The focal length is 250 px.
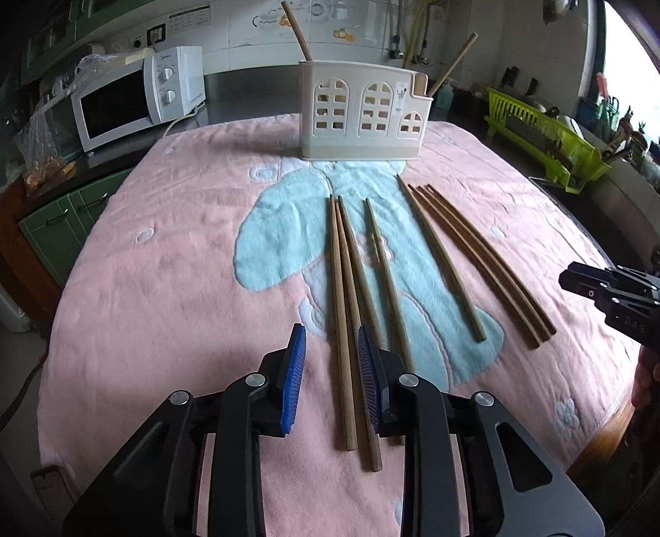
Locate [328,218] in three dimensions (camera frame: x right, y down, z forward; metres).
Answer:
(-0.004, -0.048, 0.249)

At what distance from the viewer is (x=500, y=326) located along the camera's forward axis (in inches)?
6.92

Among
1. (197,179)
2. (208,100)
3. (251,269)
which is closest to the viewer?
(251,269)

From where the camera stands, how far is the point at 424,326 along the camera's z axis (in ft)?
0.577

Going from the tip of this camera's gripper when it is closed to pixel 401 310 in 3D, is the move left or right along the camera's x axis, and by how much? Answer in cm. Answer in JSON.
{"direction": "right", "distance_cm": 5.2}

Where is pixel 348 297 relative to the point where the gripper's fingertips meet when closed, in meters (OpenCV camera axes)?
(0.012, -0.012, 0.058)

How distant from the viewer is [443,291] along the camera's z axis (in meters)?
0.198

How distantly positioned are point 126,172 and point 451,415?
2.538 ft

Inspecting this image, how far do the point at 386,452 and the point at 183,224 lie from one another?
265 millimetres

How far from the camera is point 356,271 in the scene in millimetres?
205

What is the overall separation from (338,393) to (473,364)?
100 mm

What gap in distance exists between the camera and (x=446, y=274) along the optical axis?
0.690 ft

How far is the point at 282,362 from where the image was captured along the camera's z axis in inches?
3.56

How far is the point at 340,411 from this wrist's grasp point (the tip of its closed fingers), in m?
0.050

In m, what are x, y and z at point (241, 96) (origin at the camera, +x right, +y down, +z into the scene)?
(-0.369, -0.692, 0.816)

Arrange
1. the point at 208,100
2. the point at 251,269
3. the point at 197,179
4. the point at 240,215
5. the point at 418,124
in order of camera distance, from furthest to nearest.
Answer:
1. the point at 208,100
2. the point at 418,124
3. the point at 197,179
4. the point at 240,215
5. the point at 251,269

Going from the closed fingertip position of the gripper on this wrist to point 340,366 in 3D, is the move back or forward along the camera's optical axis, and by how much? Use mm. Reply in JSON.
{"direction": "forward", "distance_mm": 21}

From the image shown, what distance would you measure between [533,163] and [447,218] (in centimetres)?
65.7

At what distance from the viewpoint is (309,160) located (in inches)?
13.20

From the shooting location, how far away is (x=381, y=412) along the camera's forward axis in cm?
6.6

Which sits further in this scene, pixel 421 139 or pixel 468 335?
pixel 421 139

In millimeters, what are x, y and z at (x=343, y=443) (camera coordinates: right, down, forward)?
(6, 99, 119)

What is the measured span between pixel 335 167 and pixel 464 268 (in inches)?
8.26

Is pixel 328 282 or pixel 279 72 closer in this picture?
pixel 328 282

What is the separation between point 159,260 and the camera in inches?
7.70

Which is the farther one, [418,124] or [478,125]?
[478,125]

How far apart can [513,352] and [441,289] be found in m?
0.084
